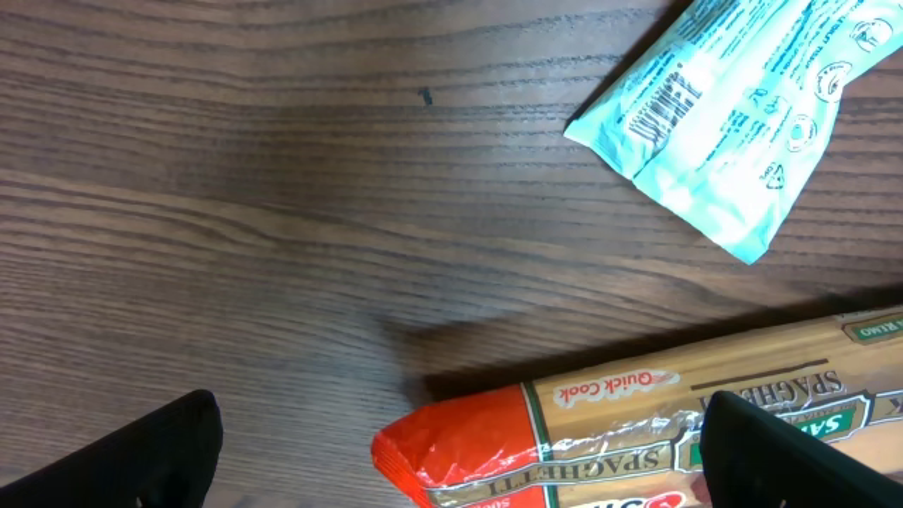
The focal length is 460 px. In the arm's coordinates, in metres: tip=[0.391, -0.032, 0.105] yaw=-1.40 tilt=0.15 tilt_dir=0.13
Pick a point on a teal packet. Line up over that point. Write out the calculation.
Teal packet: at (710, 124)
Going straight down, the gripper lands at: (451, 255)
Offset right in the image ≈ 0.091 m
Offset up in the image ≈ 0.057 m
Image right, in the arm's axes = (cos(yaw), sin(yaw)) = (cos(-1.40), sin(-1.40)) = (0.170, -0.985)
Image up, in the arm's axes = (-sin(yaw), cos(yaw)) = (0.985, 0.170)
Move = offset right × image right + offset up × image up = 0.091 × (0.170, -0.985) + 0.057 × (0.985, 0.170) = (0.072, -0.080) m
Goal = tip + move = (0.391, -0.032) + (0.072, -0.080) = (0.463, -0.112) m
Distance to move = √(0.072² + (-0.080)²) = 0.108 m
Lined up already (within 0.02 m)? 0.108 ≥ 0.02, so no
